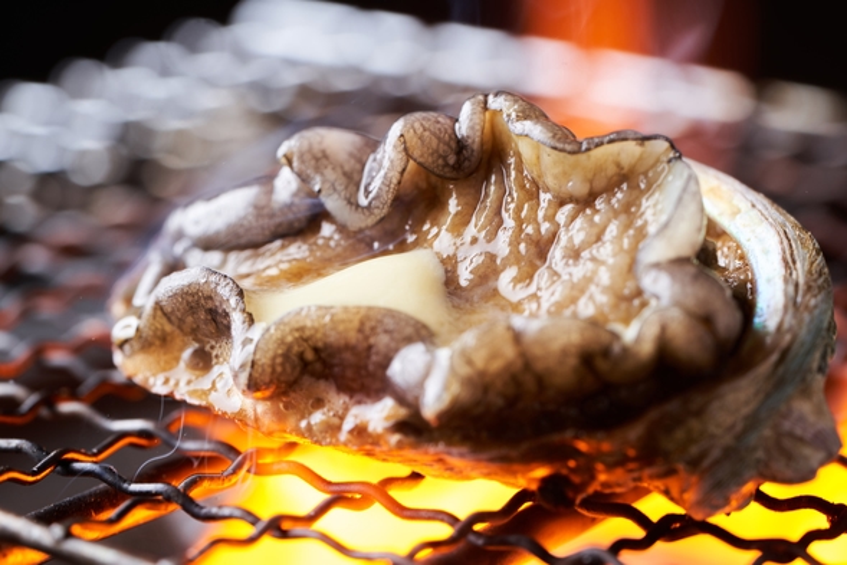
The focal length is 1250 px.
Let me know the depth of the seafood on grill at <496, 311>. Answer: Maybe 18.0cm.
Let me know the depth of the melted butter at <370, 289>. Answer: Maybe 18.2cm.
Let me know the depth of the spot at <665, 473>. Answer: Maybe 17.1cm.
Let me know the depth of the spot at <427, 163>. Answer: Maybe 18.9cm.
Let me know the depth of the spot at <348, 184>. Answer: Maybe 19.9cm.
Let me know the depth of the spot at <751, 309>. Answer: Maybe 17.7cm.
